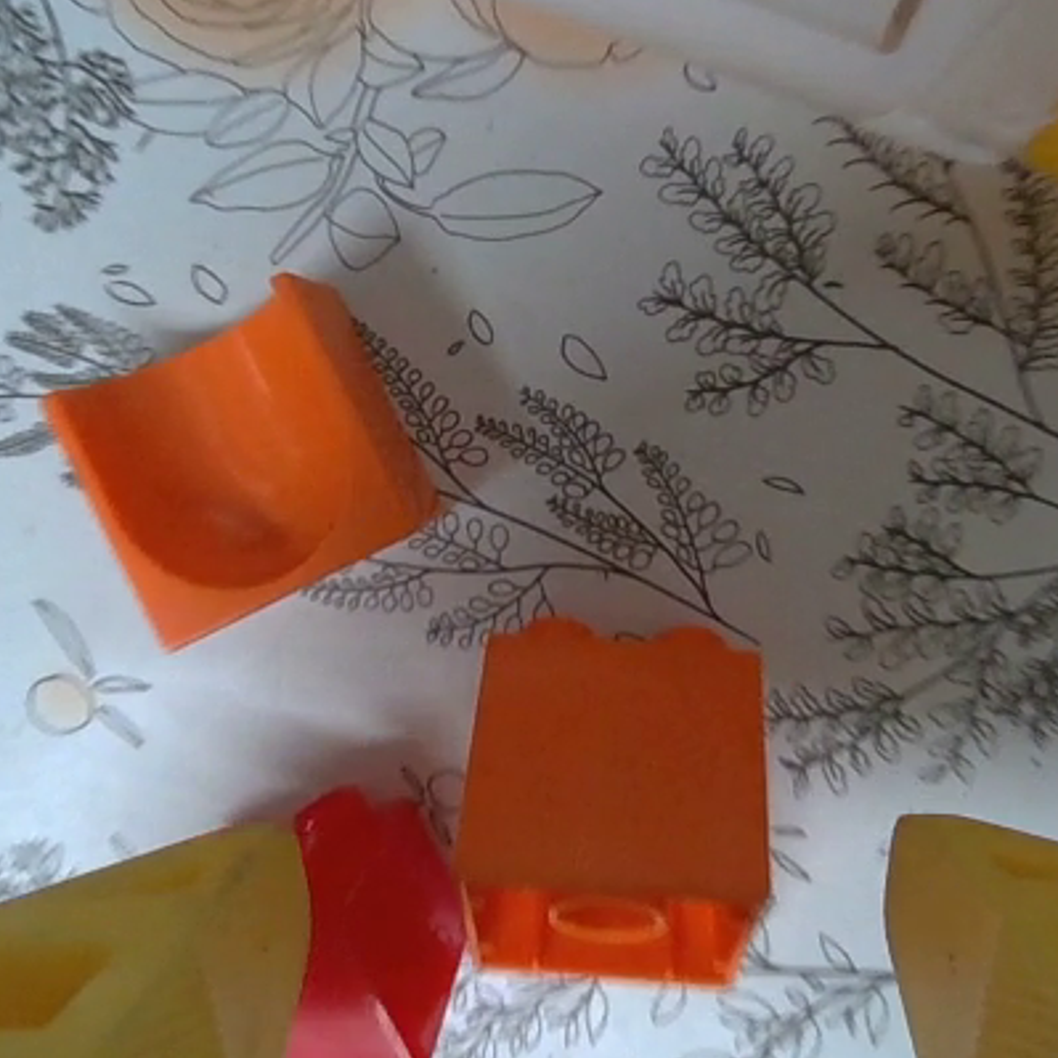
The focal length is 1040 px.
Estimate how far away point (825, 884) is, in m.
0.132
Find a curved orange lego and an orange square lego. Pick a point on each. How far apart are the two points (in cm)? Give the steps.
Curved orange lego: pixel (245, 491), depth ~ 12.2 cm
Orange square lego: pixel (613, 796), depth ~ 10.8 cm
Gap in the image plane ~ 5.4 cm
Depth gap = 12.2 - 10.8 = 1.4 cm
Total distance = sqrt(gap in the image plane**2 + depth gap**2) = sqrt(5.4**2 + 1.4**2) = 5.6 cm
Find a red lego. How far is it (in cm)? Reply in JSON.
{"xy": [364, 940], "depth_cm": 11.4}
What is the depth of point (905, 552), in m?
0.128
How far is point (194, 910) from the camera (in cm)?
7.4
